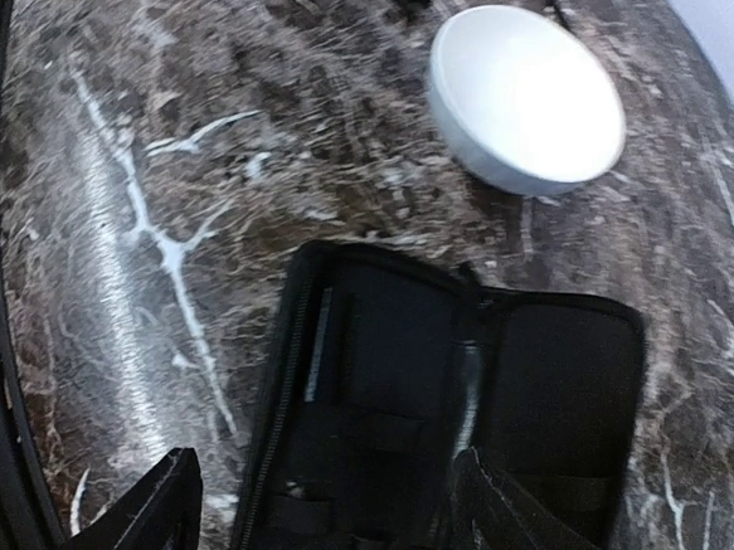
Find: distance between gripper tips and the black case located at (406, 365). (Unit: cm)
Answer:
11.1
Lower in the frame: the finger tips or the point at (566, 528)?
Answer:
the point at (566, 528)
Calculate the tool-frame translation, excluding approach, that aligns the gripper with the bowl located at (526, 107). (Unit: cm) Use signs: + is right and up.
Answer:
(10.1, 7.0)
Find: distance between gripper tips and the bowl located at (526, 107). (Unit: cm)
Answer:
19.1
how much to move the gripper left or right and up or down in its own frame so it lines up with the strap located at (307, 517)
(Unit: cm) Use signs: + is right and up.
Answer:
(-0.9, -9.9)
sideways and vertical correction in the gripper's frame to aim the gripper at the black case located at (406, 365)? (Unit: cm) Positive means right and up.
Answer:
(3.7, -4.6)
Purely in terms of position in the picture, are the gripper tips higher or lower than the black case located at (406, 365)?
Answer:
lower
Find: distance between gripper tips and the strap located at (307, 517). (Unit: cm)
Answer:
10.8
